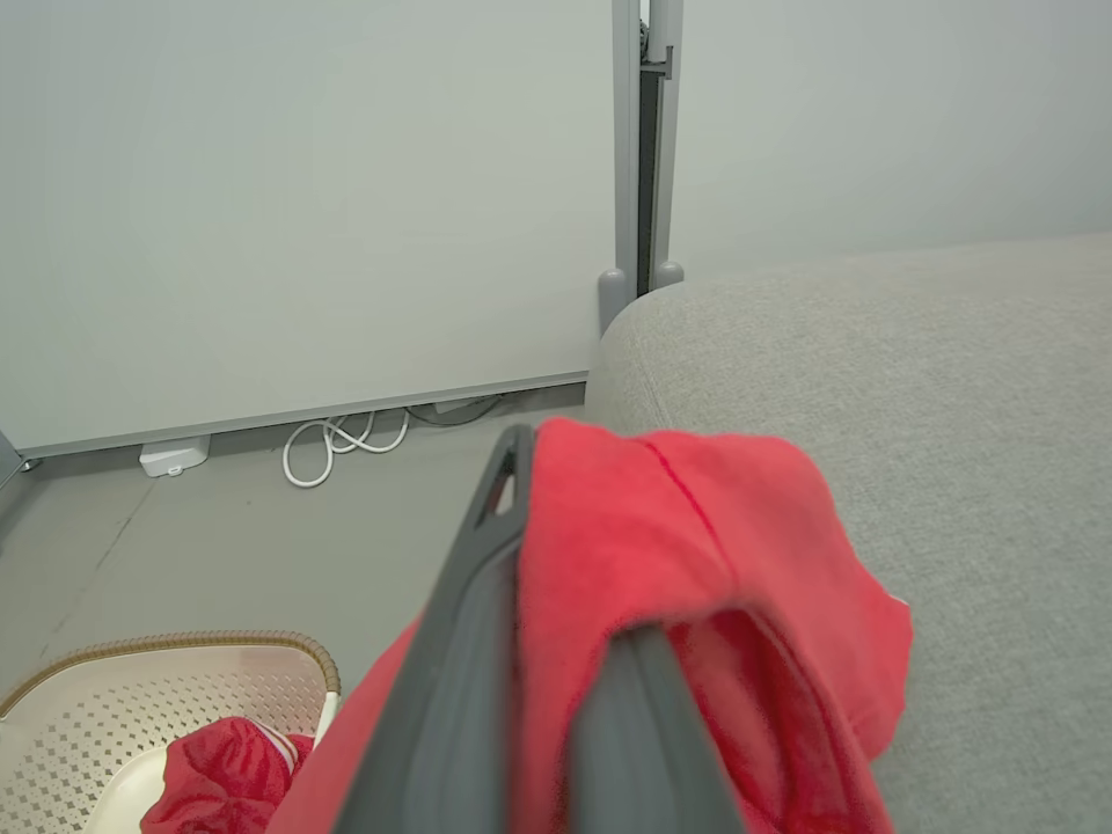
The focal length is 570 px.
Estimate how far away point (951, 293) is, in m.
0.403
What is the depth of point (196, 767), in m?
0.418
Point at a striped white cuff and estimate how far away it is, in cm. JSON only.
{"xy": [278, 741], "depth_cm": 48.9}
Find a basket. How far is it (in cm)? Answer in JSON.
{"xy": [154, 642], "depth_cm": 47.0}
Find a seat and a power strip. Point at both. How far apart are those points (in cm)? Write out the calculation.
Seat: pixel (1059, 463), depth ≈ 26.3 cm
Power strip: pixel (172, 455), depth ≈ 88.9 cm
Gap across the image ≈ 84.0 cm
Depth gap = 88.9 - 26.3 = 62.6 cm
Total distance = sqrt(gap across the image^2 + depth gap^2) = sqrt(84.0^2 + 62.6^2) = 104.8 cm
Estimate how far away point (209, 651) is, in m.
0.480
